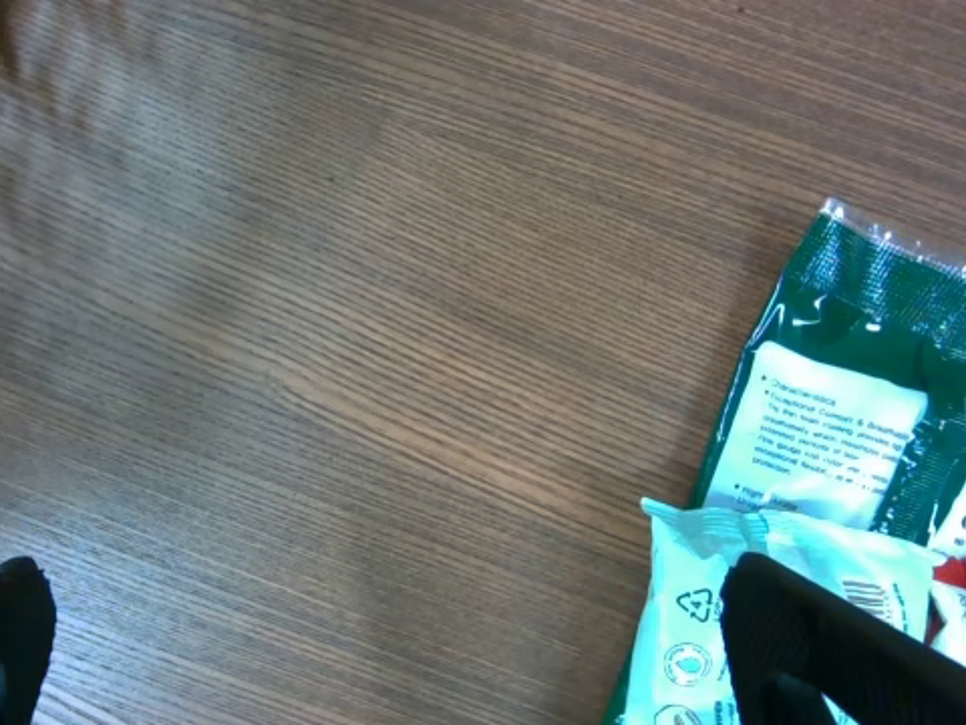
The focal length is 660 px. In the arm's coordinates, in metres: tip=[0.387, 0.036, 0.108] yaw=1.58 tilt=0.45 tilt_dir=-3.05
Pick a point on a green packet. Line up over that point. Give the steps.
Green packet: pixel (880, 399)
Going straight down, the gripper lands at: (402, 466)
Offset right in the picture: about 0.147 m
Offset up in the picture: about 0.025 m
Picture right, in the arm's axes = (cos(yaw), sin(yaw)) = (cos(1.58), sin(1.58)) = (-0.009, 1.000)
Picture up, in the arm's axes = (-sin(yaw), cos(yaw)) = (-1.000, -0.009)
Move = offset right * picture right + offset up * picture up = 0.147 * (-0.009, 1.000) + 0.025 * (-1.000, -0.009) = (-0.026, 0.147) m
New position = tip + move = (0.387, 0.036) + (-0.026, 0.147) = (0.361, 0.183) m
Distance to move = sqrt((-0.026)^2 + 0.147^2) = 0.149 m
Lined up before moving (within 0.02 m)? 0.149 >= 0.02, so no
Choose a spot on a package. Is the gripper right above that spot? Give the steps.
Package: pixel (870, 566)
Going straight down, the gripper lands at: (402, 466)
Offset right in the picture: about 0.134 m
Offset up in the picture: about -0.023 m
Picture right, in the arm's axes = (cos(yaw), sin(yaw)) = (cos(1.58), sin(1.58)) = (-0.009, 1.000)
Picture up, in the arm's axes = (-sin(yaw), cos(yaw)) = (-1.000, -0.009)
Move = offset right * picture right + offset up * picture up = 0.134 * (-0.009, 1.000) + (-0.023) * (-1.000, -0.009) = (0.022, 0.134) m
New position = tip + move = (0.387, 0.036) + (0.022, 0.134) = (0.409, 0.170) m
Distance to move = sqrt(0.022^2 + 0.134^2) = 0.136 m
Lined up (within 0.02 m)? 0.136 >= 0.02, so no
